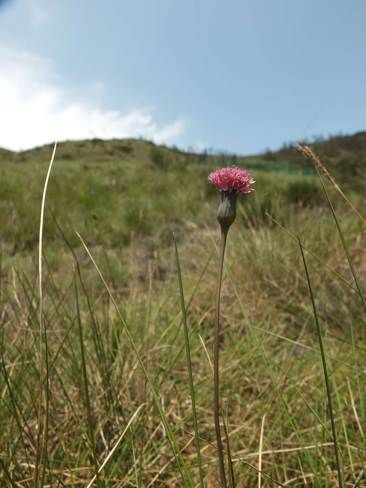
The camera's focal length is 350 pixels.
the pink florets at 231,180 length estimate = 2 cm
